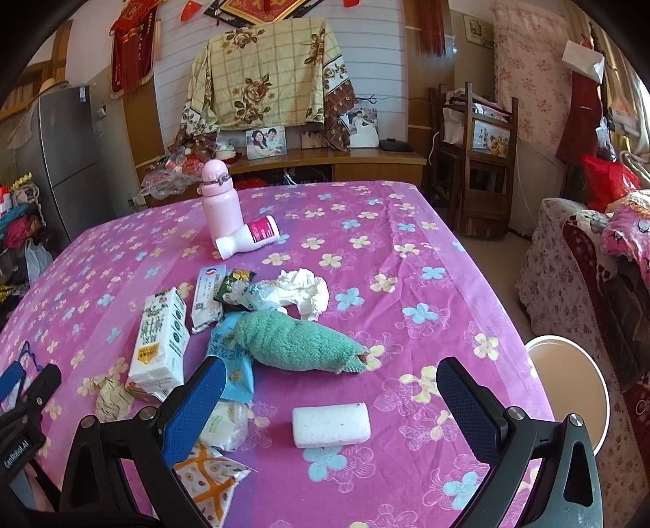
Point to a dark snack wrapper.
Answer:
(234, 284)

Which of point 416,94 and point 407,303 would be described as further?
point 416,94

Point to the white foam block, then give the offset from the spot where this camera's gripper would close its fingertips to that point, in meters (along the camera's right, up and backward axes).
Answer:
(331,425), offset (0.002, -0.064, -0.035)

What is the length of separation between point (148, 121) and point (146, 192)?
669 mm

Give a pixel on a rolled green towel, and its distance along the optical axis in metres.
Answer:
(297, 345), 0.206 metres

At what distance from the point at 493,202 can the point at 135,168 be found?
2.565 metres

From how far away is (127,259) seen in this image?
0.464 m

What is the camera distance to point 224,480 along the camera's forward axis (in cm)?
13.0

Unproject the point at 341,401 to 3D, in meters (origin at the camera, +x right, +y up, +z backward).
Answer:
(0.012, -0.105, -0.218)

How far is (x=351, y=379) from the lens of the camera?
236mm

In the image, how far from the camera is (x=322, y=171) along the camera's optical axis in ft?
4.588

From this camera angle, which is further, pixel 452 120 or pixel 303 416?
pixel 452 120

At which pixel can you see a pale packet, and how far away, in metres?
(226, 427), 0.177 metres

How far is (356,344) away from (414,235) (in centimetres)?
31.2

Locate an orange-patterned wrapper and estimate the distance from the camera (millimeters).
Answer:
[207,483], 128 millimeters

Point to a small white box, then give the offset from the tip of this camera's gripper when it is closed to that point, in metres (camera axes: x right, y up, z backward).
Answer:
[209, 297], offset (-0.160, 0.025, -0.183)

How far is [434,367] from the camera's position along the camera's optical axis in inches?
9.32

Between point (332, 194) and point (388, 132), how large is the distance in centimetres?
118.5

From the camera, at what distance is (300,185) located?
0.717 meters

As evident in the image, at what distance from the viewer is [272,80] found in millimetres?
1083

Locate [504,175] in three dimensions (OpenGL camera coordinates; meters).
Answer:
(1.063, 0.678, -1.114)

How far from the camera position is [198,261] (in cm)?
42.0

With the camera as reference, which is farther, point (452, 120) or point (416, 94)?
point (416, 94)
